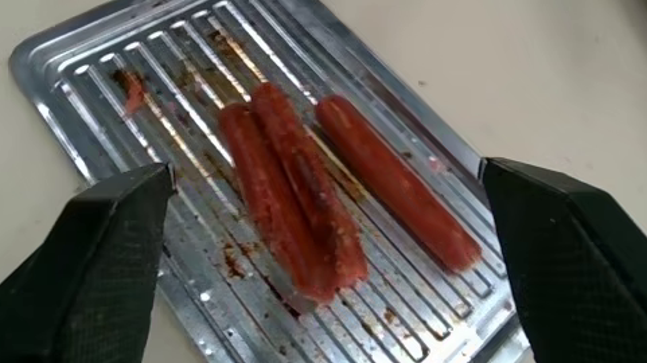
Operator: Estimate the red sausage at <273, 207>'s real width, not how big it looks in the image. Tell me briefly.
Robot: It's about 2 centimetres across.
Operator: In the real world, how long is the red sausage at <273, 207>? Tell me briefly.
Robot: It's about 9 centimetres long.
